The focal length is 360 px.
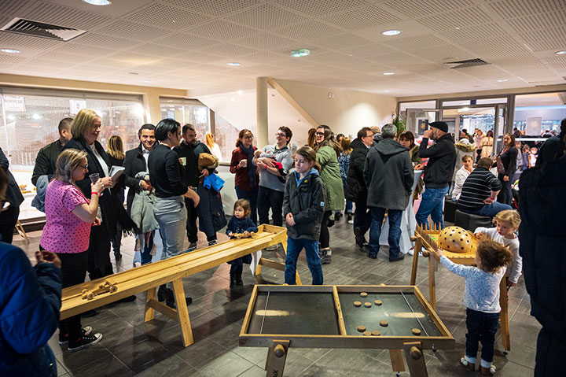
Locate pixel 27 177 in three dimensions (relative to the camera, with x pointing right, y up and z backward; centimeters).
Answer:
(-538, 23, -759)

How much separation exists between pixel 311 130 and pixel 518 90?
27.0 feet

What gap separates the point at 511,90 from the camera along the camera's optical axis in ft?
33.0

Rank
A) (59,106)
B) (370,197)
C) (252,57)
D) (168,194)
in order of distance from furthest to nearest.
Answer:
(59,106)
(252,57)
(370,197)
(168,194)

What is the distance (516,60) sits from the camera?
605 cm

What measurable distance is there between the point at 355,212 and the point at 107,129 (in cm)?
678

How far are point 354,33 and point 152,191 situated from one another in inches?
116

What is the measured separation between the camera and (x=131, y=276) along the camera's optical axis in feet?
8.22

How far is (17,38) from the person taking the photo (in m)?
4.25

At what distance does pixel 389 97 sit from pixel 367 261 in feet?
30.0

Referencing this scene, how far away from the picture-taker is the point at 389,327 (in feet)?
6.11

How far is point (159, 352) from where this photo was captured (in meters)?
2.54

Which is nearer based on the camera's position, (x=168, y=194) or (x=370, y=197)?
(x=168, y=194)

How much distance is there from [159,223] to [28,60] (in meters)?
4.50

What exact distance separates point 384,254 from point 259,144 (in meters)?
4.13

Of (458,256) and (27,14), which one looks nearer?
(458,256)

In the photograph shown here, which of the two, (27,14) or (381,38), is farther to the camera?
(381,38)

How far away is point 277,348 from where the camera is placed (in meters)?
1.65

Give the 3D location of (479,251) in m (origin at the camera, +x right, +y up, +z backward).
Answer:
(1.22, -0.39, -2.23)

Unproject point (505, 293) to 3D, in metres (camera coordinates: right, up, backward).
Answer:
(1.57, -0.74, -2.53)

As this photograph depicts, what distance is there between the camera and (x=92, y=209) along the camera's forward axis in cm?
238

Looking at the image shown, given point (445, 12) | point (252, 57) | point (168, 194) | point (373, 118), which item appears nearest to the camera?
point (168, 194)

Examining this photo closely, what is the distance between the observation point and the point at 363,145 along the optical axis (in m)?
4.80
